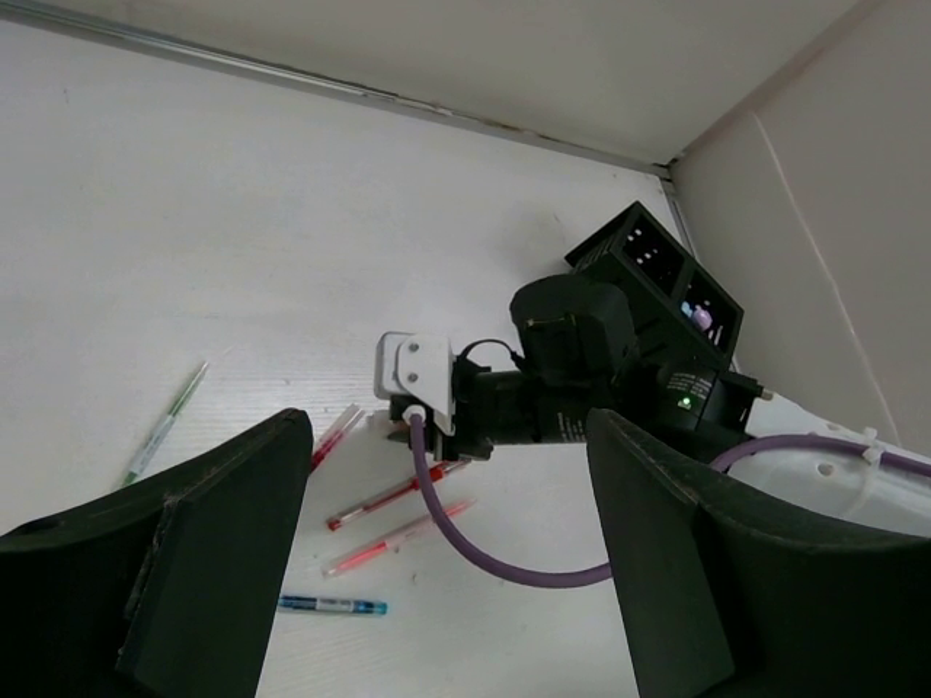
**Question:** If this photo were printed across a two-page spread, which page would the green pen at x=143, y=457 be on, right or left?
(A) left
(B) right
**Answer:** (A) left

**Question:** If the arm picks up objects in order from the left of the image to the right, which does it grab first, the blue pen at x=317, y=604 or the green pen at x=143, y=457?
(A) the blue pen
(B) the green pen
**Answer:** (B) the green pen

**Question:** Where, left or right, would the blue pen at x=317, y=604 be in a top-bottom flipped copy of the picture?
(A) right
(B) left
**Answer:** (B) left

